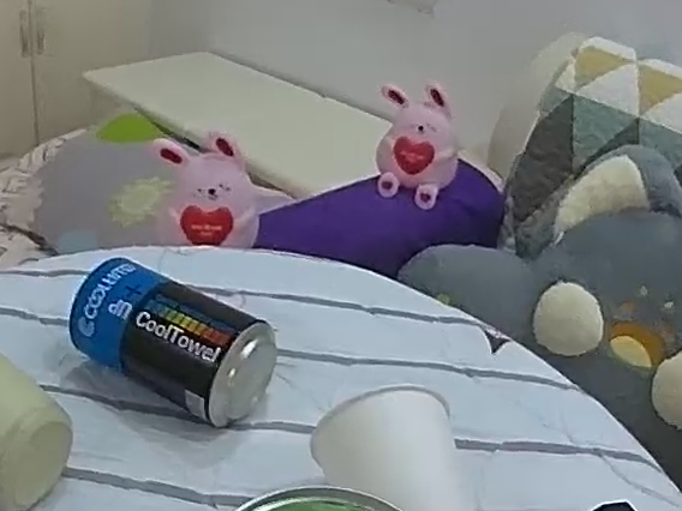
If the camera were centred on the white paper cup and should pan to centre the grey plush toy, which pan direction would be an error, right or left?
Left.
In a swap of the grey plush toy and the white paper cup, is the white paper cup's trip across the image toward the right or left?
Right.
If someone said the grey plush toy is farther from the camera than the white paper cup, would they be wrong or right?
Right.
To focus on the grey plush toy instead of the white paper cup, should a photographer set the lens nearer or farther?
Farther.
